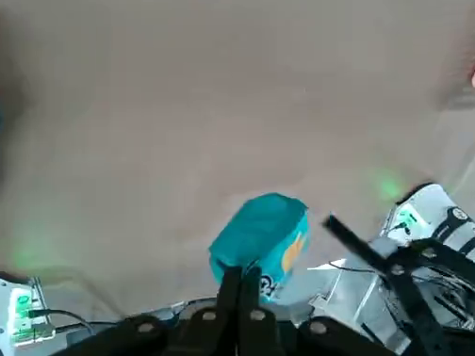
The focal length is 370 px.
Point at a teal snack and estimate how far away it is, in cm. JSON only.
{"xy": [267, 234], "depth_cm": 16.8}
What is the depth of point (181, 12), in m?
0.474
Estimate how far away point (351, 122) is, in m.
0.725
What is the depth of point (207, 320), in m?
0.106
